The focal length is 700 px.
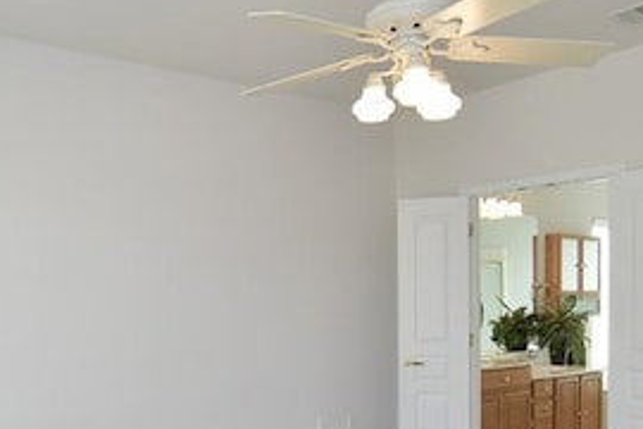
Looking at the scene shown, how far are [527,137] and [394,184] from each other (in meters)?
1.06

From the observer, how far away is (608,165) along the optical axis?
4470mm

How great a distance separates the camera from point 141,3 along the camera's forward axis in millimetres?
3282

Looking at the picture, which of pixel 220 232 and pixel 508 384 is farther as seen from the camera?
pixel 508 384

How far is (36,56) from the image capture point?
3.64 m

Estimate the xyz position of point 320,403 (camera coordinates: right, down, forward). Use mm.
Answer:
(-24, 1336, 4854)

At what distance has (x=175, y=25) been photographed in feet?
11.7

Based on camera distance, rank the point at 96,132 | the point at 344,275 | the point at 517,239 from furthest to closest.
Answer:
the point at 517,239 > the point at 344,275 > the point at 96,132

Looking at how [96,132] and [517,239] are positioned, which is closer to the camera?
[96,132]

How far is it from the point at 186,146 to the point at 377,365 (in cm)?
221

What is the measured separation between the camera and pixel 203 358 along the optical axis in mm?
4227

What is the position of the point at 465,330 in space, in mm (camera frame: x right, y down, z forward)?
(943, 814, 4994)

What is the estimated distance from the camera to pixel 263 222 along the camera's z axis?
4664 millimetres

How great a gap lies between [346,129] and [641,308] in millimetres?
2201

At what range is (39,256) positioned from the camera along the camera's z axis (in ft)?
11.6

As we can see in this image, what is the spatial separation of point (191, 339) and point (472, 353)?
1993 millimetres

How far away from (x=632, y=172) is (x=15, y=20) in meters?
3.38

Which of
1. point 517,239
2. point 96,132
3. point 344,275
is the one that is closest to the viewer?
point 96,132

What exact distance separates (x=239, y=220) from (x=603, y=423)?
4211 mm

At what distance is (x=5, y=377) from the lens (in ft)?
10.9

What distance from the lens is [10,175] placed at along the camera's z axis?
3463mm

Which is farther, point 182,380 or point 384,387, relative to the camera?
point 384,387

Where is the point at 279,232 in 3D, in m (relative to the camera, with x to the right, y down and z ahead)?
(-0.31, 0.13, 4.76)
